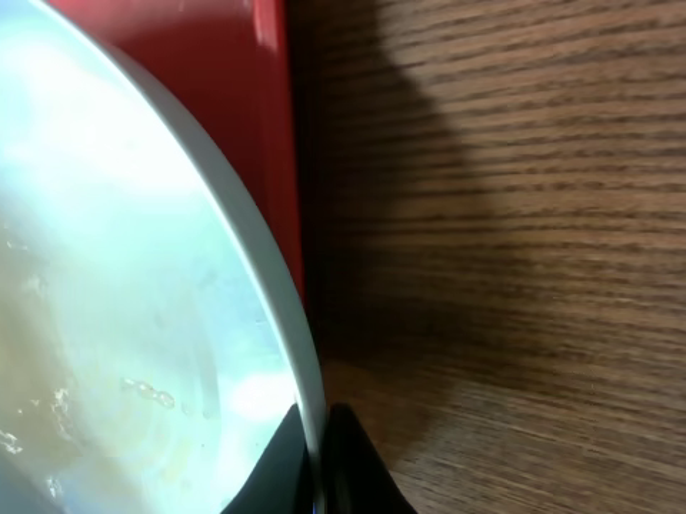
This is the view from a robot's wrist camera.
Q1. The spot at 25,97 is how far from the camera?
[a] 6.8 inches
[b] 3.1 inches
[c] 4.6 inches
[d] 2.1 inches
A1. c

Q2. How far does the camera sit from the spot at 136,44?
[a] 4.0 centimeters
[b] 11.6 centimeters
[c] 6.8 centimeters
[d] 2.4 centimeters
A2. b

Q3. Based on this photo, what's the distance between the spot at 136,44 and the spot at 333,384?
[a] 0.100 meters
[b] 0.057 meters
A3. a

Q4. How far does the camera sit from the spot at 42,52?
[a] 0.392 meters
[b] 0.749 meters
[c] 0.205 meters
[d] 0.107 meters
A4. d

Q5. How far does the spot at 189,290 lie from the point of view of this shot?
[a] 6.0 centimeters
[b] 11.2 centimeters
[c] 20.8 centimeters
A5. b

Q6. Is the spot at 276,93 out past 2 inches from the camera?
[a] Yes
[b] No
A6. a

